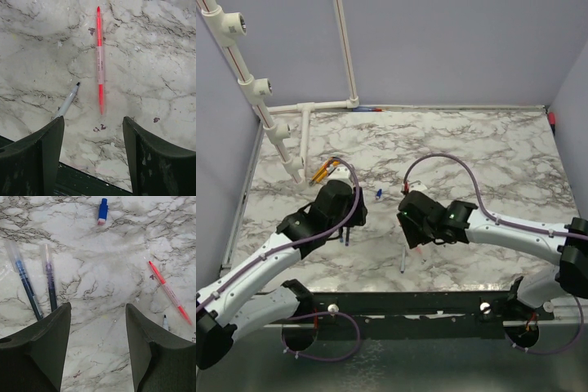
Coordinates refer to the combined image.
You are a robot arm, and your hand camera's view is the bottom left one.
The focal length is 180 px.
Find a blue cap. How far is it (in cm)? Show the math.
Pixel: (103, 211)
Opposite edges: (101, 225), (104, 198)
Apparent size = √((104 - 101)² + (225 - 198)²) = 27 px
Physical size ≈ 4.2 cm
Depth = focal length × physical size / apparent size = 180 × 4.2 / 27 = 28.0 cm
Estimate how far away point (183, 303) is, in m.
0.318
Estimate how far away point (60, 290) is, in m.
0.273
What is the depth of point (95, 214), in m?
0.283
